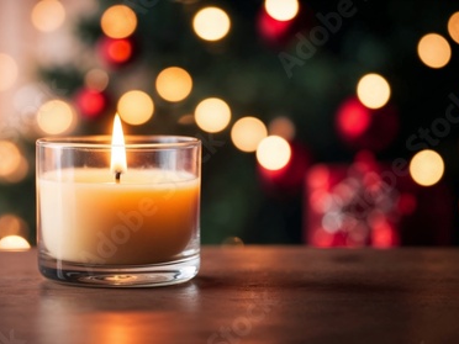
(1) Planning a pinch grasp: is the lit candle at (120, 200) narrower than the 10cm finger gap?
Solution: yes
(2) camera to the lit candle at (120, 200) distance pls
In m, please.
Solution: In this image, the depth of the lit candle at (120, 200) is roughly 0.614m.
